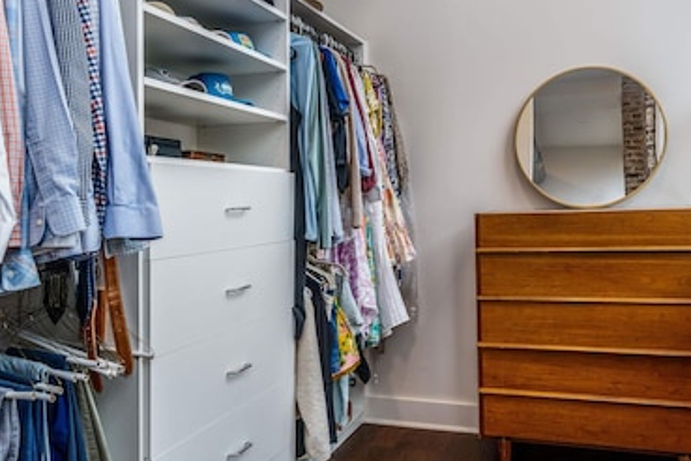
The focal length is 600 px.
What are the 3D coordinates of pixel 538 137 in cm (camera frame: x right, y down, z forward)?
(86, -41, 261)

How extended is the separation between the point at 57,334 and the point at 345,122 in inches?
45.1

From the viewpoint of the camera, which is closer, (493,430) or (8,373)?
(8,373)

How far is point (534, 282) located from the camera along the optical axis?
2.28m

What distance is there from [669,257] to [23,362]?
1994 millimetres

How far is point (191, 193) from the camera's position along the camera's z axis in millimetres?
1504

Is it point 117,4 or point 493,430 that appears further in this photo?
point 493,430

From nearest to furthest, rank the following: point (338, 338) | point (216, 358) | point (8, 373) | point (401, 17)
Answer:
1. point (8, 373)
2. point (216, 358)
3. point (338, 338)
4. point (401, 17)

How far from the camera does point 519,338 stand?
2.30m

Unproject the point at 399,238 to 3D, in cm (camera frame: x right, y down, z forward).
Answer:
(24, 4, 258)

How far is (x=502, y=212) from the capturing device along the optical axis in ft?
8.02

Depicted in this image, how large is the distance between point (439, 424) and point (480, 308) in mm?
790

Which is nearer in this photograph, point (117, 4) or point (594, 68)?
point (117, 4)

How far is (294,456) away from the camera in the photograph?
6.86 ft

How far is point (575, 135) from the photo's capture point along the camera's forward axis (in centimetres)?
254

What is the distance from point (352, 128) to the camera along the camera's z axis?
7.19 ft

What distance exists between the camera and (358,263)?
7.59 ft

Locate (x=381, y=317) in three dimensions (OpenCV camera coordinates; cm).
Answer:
(15, 36, 247)

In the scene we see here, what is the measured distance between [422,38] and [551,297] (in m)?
1.37

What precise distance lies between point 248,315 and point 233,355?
0.12m

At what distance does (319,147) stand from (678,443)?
166 cm

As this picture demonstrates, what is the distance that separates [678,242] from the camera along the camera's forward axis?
207cm

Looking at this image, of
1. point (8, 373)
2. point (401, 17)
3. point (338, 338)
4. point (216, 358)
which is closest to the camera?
point (8, 373)
